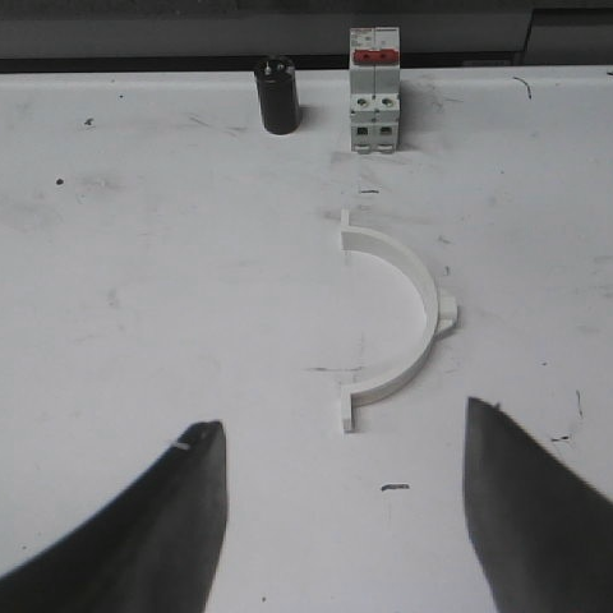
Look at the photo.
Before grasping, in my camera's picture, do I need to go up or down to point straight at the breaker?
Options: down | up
up
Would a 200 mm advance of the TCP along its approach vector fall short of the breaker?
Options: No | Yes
Yes
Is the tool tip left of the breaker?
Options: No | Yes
Yes
